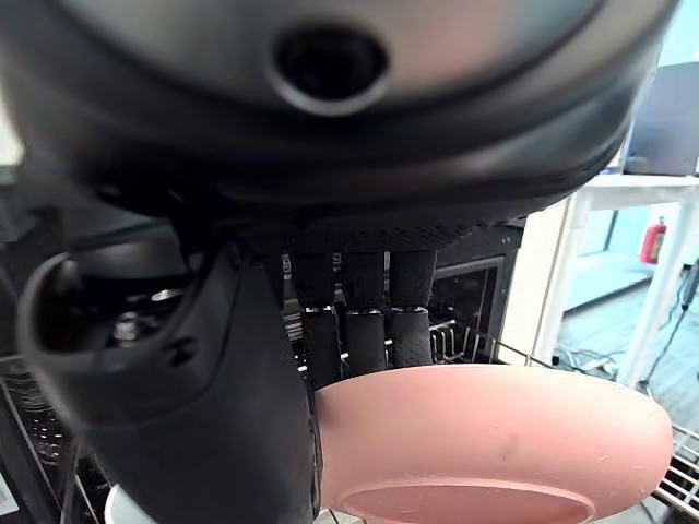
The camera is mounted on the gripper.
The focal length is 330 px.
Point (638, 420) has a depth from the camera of 0.100 meters.
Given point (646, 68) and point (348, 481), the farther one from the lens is point (348, 481).
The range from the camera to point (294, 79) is 0.043 meters.
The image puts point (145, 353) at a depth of 0.047 meters.
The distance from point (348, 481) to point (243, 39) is 0.115 meters.
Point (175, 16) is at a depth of 0.037 meters.
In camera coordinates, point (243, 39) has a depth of 0.039 meters.
